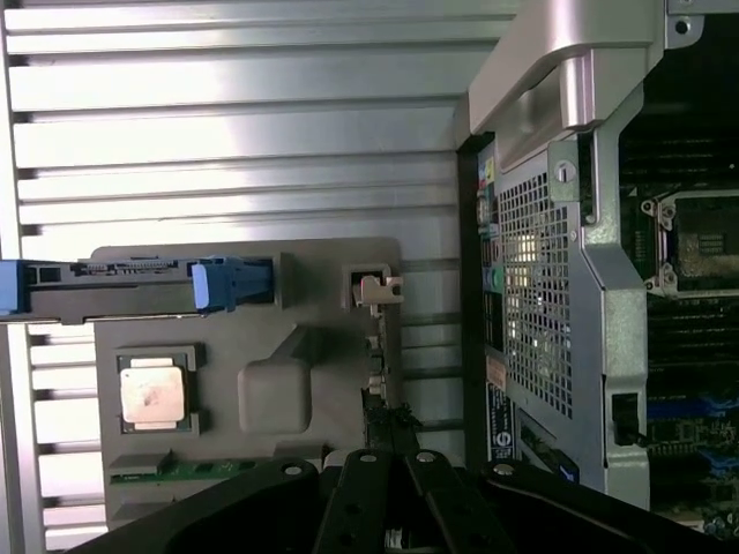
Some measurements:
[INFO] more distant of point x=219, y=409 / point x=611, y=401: Point x=219, y=409.
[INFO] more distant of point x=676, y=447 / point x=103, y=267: Point x=676, y=447.
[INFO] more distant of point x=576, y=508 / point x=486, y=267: Point x=486, y=267.
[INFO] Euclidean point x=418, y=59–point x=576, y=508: 31.2 centimeters.
